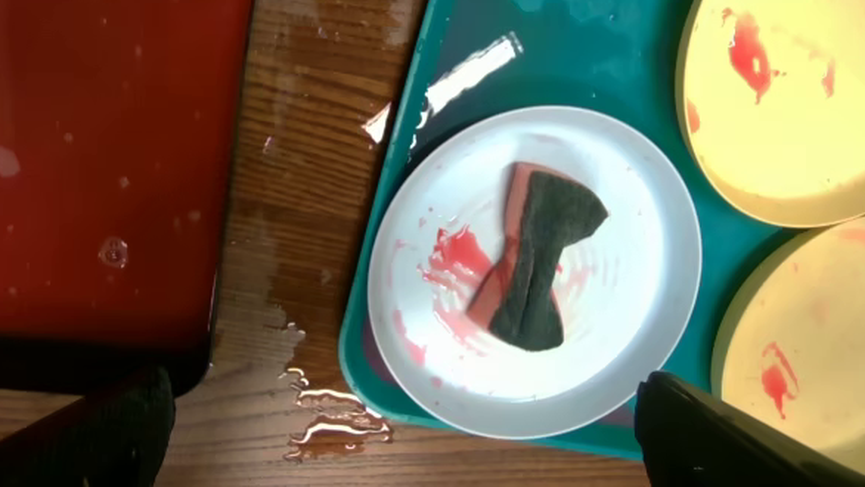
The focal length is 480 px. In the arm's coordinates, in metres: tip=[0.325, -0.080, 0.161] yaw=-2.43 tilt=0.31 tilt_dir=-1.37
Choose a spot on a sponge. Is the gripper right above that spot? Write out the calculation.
Sponge: pixel (557, 213)
Going straight down, the gripper lands at: (354, 228)
Offset right in the picture ~ 0.103 m
Offset up in the picture ~ 0.011 m
Picture right, in the arm's axes = (cos(yaw), sin(yaw)) = (cos(-2.43), sin(-2.43)) = (-0.757, -0.653)
Picture up, in the arm's axes = (-sin(yaw), cos(yaw)) = (0.653, -0.757)
Move = offset right * picture right + offset up * picture up = 0.103 * (-0.757, -0.653) + 0.011 * (0.653, -0.757) = (-0.071, -0.076) m
Goal = tip + move = (0.325, -0.080) + (-0.071, -0.076) = (0.254, -0.156) m
Length of the move = sqrt((-0.071)**2 + (-0.076)**2) = 0.104 m
Lined up (within 0.02 m)? 0.104 >= 0.02, so no
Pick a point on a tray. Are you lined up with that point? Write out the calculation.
Tray: pixel (549, 30)
Going straight down, the gripper lands at: (354, 228)
Offset right in the picture ~ 0.102 m
Offset up in the picture ~ 0.105 m
Picture right, in the arm's axes = (cos(yaw), sin(yaw)) = (cos(-2.43), sin(-2.43)) = (-0.757, -0.653)
Picture up, in the arm's axes = (-sin(yaw), cos(yaw)) = (0.653, -0.757)
Move = offset right * picture right + offset up * picture up = 0.102 * (-0.757, -0.653) + 0.105 * (0.653, -0.757) = (-0.009, -0.146) m
Goal = tip + move = (0.325, -0.080) + (-0.009, -0.146) = (0.316, -0.226) m
Length of the move = sqrt((-0.009)**2 + (-0.146)**2) = 0.146 m
Lined up (within 0.02 m)? 0.146 >= 0.02, so no
